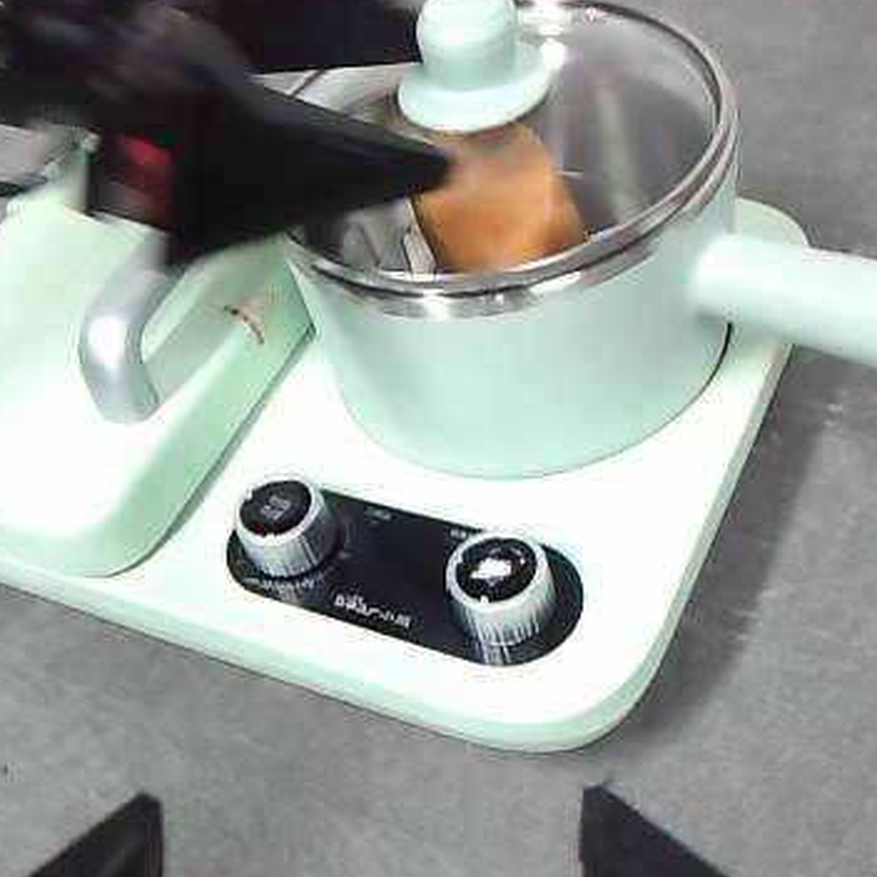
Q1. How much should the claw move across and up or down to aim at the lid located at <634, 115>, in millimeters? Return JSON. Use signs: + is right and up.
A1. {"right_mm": 95, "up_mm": 74}

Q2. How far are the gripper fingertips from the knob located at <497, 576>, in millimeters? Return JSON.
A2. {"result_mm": 236}

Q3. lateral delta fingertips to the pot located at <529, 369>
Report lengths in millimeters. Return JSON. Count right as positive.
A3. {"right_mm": 52}

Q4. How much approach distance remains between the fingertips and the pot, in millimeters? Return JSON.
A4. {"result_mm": 250}

